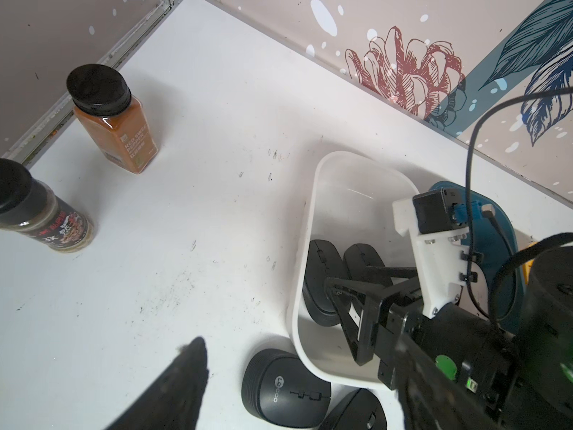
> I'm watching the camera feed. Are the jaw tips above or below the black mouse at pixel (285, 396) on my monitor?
Above.
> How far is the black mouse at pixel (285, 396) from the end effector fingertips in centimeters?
About 18.7 cm.
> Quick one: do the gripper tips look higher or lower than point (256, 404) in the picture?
Higher.
